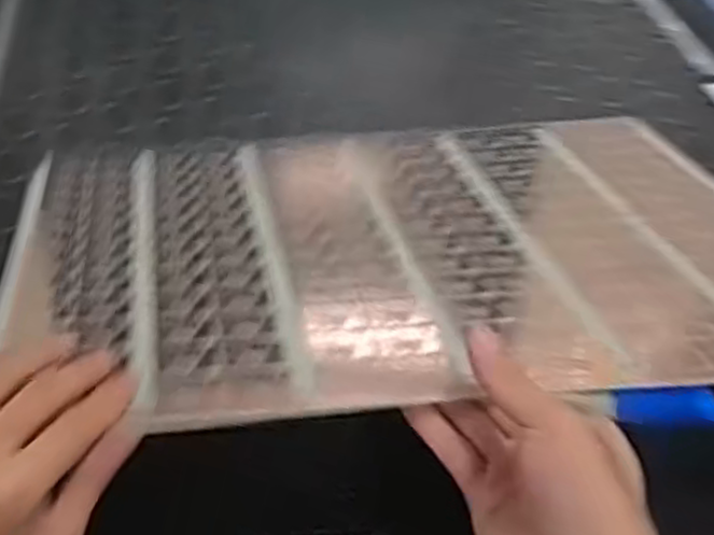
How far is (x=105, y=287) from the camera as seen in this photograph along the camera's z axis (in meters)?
0.466

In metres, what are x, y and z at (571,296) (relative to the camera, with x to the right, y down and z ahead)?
(0.122, 0.013, 0.501)

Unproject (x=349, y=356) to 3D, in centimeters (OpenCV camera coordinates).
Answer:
(-0.8, 4.6, 43.8)

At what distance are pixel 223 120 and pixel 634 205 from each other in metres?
0.326

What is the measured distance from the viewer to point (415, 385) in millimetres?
427

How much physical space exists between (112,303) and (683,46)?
0.618 metres

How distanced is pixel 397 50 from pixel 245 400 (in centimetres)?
46.7

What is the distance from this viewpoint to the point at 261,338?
0.442 meters

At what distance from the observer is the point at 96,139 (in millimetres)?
620

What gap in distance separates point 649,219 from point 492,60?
0.247 m

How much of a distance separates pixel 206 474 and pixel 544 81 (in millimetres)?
483

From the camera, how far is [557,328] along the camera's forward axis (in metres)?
0.474

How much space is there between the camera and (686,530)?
0.592m

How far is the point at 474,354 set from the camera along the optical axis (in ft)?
1.321

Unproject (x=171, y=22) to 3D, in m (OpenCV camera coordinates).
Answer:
(-0.186, -0.248, 0.730)

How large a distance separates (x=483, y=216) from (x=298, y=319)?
0.574 ft

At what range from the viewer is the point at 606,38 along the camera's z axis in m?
0.769

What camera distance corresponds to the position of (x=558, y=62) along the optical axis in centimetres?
74.6
